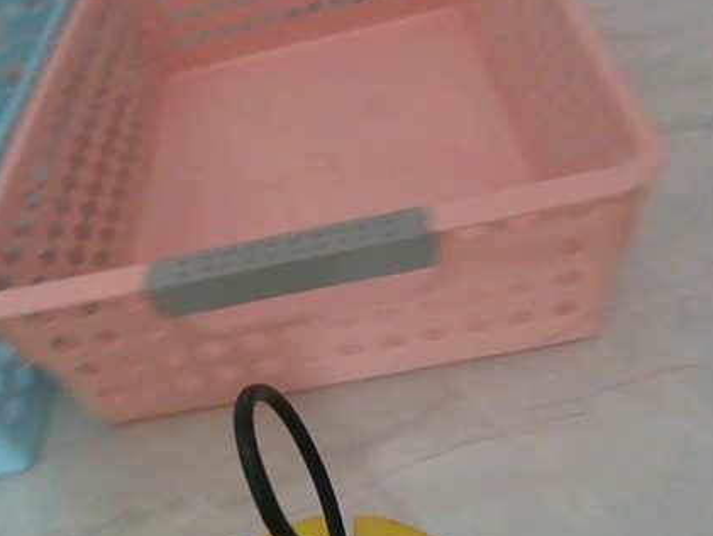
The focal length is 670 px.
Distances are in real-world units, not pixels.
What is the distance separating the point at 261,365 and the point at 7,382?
3.74 inches

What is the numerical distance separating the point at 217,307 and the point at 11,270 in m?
0.09

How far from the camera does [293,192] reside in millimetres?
328

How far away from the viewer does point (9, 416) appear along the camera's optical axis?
235mm

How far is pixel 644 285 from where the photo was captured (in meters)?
0.25

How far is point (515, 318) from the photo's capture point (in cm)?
22.2

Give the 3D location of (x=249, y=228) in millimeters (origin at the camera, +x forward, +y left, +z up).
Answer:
(316, 51, 19)

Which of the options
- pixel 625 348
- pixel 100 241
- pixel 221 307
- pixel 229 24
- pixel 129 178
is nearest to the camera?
pixel 221 307

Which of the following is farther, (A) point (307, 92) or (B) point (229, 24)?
(B) point (229, 24)

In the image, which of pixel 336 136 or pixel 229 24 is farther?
pixel 229 24

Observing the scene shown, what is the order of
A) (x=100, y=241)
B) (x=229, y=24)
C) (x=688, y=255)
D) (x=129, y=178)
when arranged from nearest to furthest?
(x=688, y=255) < (x=100, y=241) < (x=129, y=178) < (x=229, y=24)

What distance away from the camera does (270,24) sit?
42.1 centimetres

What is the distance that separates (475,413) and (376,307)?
5.5cm

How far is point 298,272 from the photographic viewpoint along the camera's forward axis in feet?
0.59

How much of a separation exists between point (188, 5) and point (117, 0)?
0.04 m

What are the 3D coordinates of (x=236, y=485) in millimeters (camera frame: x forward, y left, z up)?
(226, 42, -76)

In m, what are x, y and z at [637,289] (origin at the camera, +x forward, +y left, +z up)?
(0.253, -0.106, -0.008)

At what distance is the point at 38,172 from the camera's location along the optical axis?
25.8 cm

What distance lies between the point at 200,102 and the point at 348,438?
25.2 cm

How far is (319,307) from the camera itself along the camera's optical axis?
20.4 cm

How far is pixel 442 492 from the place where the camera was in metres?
0.21

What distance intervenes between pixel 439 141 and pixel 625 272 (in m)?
0.12

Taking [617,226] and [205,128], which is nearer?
[617,226]
